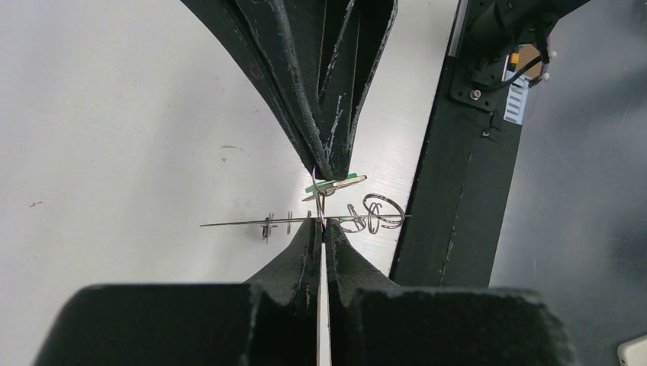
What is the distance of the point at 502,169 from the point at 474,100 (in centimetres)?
10.1

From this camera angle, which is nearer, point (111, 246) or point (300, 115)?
point (300, 115)

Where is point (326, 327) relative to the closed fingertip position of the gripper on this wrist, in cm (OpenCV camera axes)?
(0.1, 3.4, -2.8)

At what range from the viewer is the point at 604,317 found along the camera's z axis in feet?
1.48

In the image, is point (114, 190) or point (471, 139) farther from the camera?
point (471, 139)

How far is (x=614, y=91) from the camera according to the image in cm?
48.6

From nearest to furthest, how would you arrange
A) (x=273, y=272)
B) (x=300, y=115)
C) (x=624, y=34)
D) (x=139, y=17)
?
(x=273, y=272), (x=300, y=115), (x=139, y=17), (x=624, y=34)

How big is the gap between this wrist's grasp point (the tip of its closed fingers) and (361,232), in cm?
26.8

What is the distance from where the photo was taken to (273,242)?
395 mm

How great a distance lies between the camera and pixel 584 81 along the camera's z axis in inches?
18.90

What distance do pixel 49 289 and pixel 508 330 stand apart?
1.535ft

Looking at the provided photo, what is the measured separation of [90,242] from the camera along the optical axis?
0.37 meters

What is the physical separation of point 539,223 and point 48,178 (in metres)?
0.61

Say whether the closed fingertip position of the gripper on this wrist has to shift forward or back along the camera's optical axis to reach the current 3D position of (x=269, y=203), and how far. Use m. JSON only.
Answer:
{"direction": "forward", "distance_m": 0.249}

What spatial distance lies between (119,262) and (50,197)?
0.10 m

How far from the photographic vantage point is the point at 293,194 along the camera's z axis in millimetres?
403

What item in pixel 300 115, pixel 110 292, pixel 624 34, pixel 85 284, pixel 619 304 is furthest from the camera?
pixel 624 34

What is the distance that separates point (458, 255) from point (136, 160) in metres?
0.41

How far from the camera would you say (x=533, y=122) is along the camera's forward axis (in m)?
0.46

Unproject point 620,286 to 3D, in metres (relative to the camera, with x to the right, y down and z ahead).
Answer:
(0.409, 0.141, 0.458)

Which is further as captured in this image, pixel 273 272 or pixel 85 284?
pixel 85 284

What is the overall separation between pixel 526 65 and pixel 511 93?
0.135 feet

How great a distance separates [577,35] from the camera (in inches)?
19.11

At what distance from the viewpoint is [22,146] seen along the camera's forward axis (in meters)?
0.37

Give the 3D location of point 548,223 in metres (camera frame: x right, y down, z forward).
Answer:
(0.303, 0.053, 0.451)

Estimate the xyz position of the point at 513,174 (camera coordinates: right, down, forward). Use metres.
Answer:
(0.254, -0.015, 0.449)

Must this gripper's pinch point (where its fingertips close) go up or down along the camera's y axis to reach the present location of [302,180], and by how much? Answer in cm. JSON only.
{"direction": "up", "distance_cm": 2.5}
